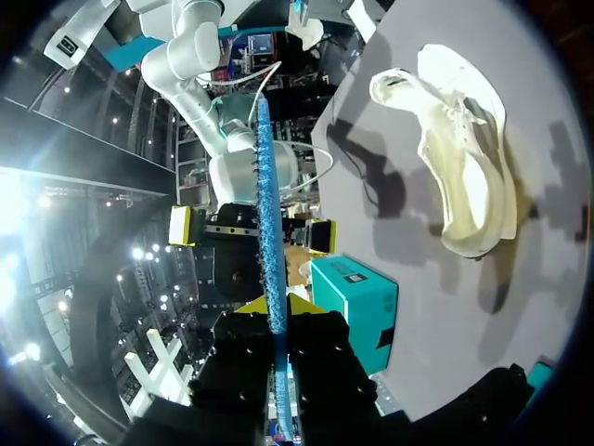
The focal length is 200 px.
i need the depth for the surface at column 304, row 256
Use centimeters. 341
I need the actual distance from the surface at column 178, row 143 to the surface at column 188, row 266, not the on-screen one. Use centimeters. 480
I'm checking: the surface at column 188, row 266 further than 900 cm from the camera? no
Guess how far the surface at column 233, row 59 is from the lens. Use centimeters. 389
